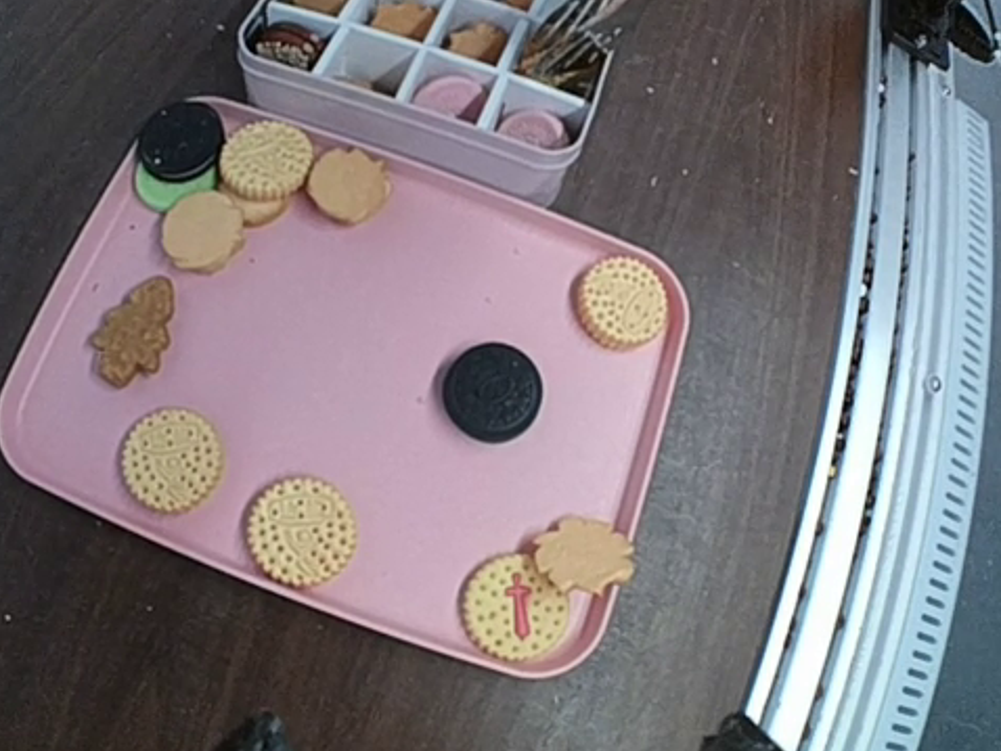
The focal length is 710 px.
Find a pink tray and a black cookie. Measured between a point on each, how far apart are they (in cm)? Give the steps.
Pink tray: at (313, 348), depth: about 32.5 cm
Black cookie: at (495, 383), depth: about 32.5 cm
Difference across the image: about 8.7 cm
Depth difference = 32.5 - 32.5 = 0.0 cm
Total distance = sqrt(difference across the image^2 + depth difference^2) = sqrt(8.7^2 + 0.0^2) = 8.7 cm
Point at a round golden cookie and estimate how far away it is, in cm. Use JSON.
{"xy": [172, 450], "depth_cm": 29.3}
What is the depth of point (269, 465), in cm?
30.8
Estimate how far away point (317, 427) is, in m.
0.316
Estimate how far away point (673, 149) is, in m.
0.396
